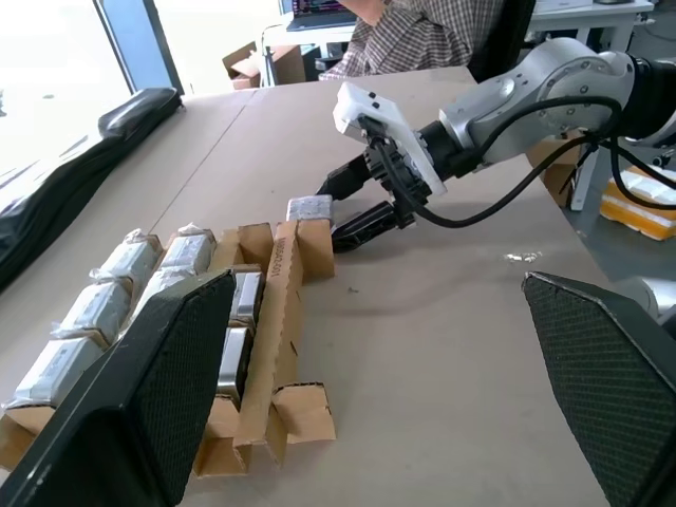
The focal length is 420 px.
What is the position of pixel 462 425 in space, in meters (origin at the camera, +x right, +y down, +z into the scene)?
(0.064, 0.086, 0.212)

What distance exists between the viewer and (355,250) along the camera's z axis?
0.339 metres

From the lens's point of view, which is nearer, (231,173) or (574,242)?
(574,242)

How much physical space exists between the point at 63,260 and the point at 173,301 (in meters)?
0.388

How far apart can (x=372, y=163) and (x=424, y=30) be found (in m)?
0.684

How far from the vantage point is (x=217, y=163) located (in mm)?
510

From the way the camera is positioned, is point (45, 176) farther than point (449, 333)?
Yes

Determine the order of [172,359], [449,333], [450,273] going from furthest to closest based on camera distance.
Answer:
1. [450,273]
2. [449,333]
3. [172,359]

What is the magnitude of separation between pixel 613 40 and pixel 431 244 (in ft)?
3.989

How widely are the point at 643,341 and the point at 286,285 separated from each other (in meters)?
0.211

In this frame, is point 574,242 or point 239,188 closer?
point 574,242

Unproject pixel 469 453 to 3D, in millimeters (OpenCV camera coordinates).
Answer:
(64, 95, 200)

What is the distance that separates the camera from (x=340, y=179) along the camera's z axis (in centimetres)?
36.2

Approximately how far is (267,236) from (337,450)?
15.7cm

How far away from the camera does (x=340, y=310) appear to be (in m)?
0.290

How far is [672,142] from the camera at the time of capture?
0.302 metres

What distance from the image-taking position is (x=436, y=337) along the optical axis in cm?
26.0

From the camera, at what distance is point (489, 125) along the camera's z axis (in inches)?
11.32

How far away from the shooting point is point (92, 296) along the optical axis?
0.855 feet

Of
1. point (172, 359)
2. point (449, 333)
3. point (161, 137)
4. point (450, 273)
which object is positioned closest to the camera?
point (172, 359)

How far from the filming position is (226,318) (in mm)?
95

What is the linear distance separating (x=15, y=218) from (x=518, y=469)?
467 millimetres

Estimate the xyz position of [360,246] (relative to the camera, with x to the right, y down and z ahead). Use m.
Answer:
(0.018, -0.009, 0.342)
